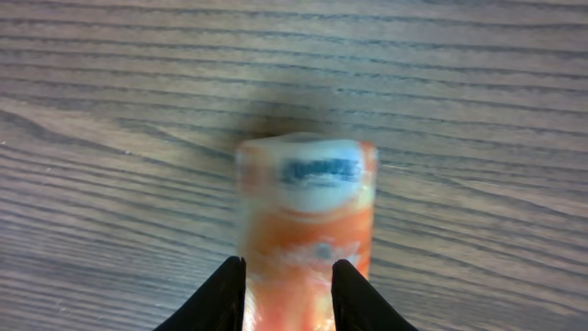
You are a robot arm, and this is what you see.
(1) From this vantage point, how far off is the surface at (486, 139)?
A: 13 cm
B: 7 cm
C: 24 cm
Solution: A: 13 cm
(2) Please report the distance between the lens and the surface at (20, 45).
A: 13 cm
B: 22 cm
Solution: A: 13 cm
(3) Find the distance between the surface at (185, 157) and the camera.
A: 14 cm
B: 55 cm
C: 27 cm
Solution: A: 14 cm
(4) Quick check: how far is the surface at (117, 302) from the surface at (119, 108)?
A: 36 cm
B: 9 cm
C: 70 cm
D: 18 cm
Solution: B: 9 cm
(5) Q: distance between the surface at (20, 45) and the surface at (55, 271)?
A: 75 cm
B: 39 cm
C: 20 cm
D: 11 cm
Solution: D: 11 cm
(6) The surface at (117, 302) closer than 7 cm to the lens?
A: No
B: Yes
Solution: A: No
